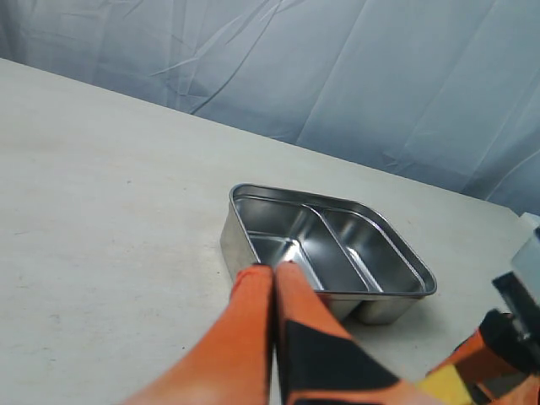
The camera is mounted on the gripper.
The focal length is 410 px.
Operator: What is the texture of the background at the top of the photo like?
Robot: It is creased and wrinkled, with visible fold lines.
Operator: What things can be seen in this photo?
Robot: There is a divided metal container on a pale table, a grey-blue sheet behind it, and orange and black gripper parts, with a yellow piece at the lower right.
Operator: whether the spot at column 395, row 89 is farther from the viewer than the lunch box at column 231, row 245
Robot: Yes.
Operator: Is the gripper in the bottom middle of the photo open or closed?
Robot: It looks closed, with its fingers together.
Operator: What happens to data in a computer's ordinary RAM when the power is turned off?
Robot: It is lost, because ordinary RAM needs power to hold data.
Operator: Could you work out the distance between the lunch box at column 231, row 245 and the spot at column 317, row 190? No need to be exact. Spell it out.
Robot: Twenty-nine centimetres.
